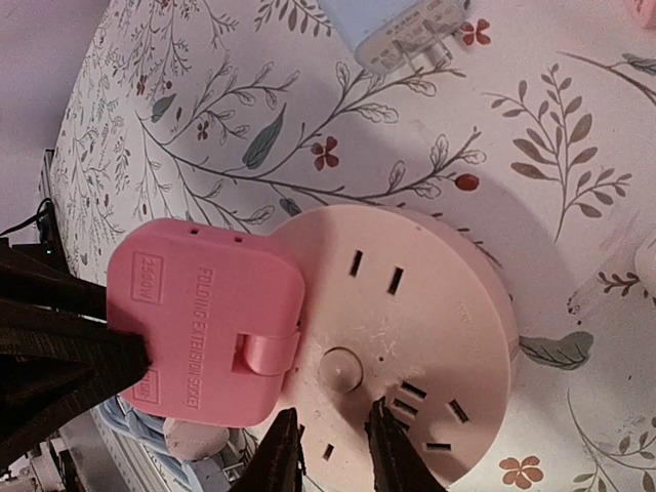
camera to pixel column 269, row 437 distance pls
(in centimetres) Digits only.
7.5

camera to pixel column 175, row 173 distance pls
(in centimetres) Digits only.
19.8

camera to pixel column 528, row 300 distance pls
(in centimetres) Digits only.
9.8

camera to pixel column 364, row 91 distance pls
(in centimetres) Digits only.
12.7

camera to pixel column 36, row 130 distance pls
(in centimetres) Digits only.
40.4

camera to pixel column 128, row 173 distance pls
(in centimetres) Digits only.
23.7

Camera-to-pixel column 238, row 97 range? (in centimetres) Digits only.
16.6

Pixel column 528, row 300 is how far from pixel column 364, row 91? (in centimetres) Digits only.
9.6

